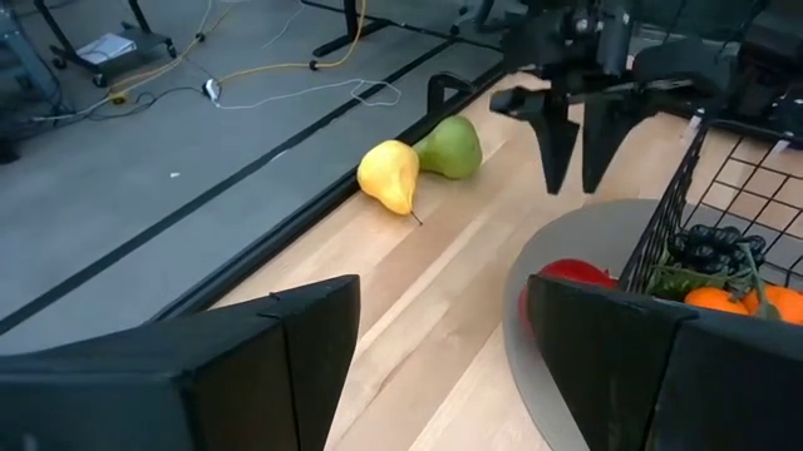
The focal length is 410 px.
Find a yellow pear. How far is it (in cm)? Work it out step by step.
Pixel: (389, 164)
Endpoints: (382, 204), (393, 140)
Size in pixels = √((393 − 382)² + (204 − 140)²) = 65 px
Actual size ≈ 8.5 cm
Depth = focal length × actual size ÷ size in pixels = 410 × 8.5 ÷ 65 = 53.6 cm
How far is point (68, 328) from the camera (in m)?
1.411
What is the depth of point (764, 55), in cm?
59.0
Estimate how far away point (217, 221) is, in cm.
180.0
